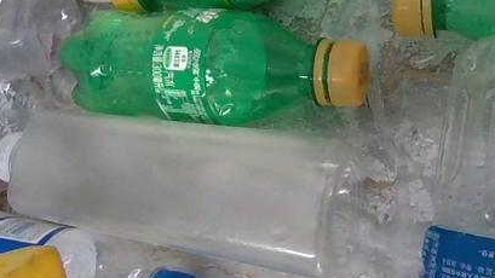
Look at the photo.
To pass between the white cap @ x=4, y=149 and the frosted bottle @ x=251, y=196 without going around either, which side of the frosted bottle @ x=251, y=196 should the fingers skim past, right or left?
left
A vertical partition drawn in the image halfway between the white cap @ x=4, y=149 and the frosted bottle @ x=251, y=196 splits the picture in two. Which part holds the white cap @ x=4, y=149: left or right?
left
